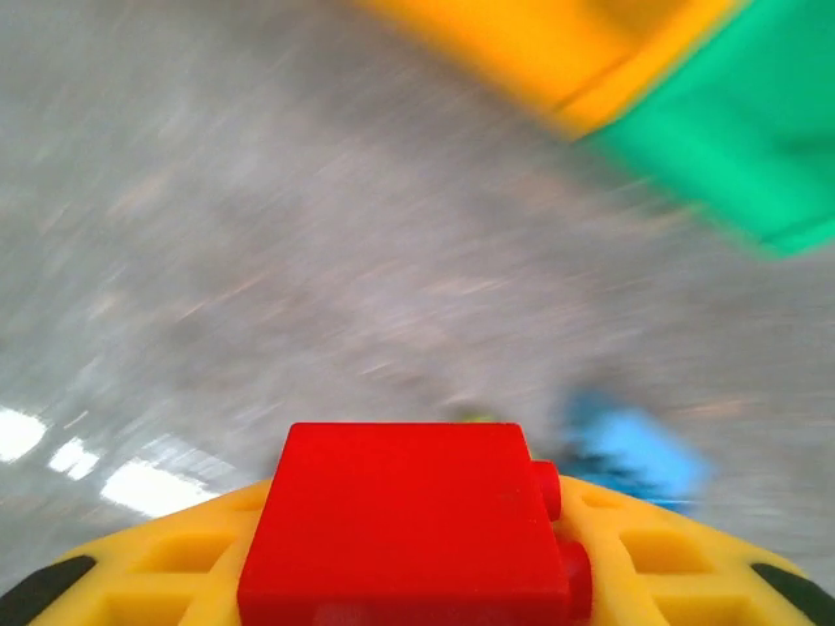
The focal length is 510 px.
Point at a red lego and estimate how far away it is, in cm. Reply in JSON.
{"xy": [395, 524], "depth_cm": 6.0}
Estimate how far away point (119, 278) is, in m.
0.192
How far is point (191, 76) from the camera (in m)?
0.187
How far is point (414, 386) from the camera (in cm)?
23.3
